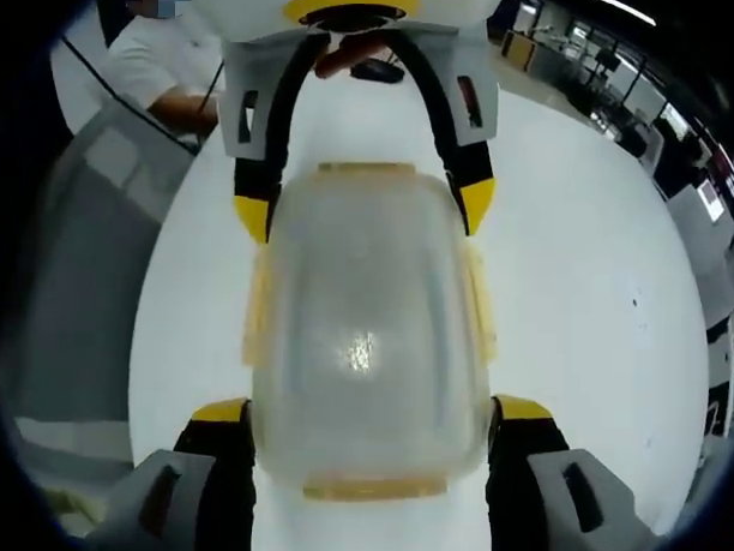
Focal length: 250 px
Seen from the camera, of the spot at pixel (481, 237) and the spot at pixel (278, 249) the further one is the spot at pixel (481, 237).
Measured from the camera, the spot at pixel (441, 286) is 12.4 centimeters away.
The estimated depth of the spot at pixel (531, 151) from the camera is 29.2 centimeters.
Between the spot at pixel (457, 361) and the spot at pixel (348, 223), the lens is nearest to the spot at pixel (457, 361).
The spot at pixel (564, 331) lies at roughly 18.1 centimeters from the camera.
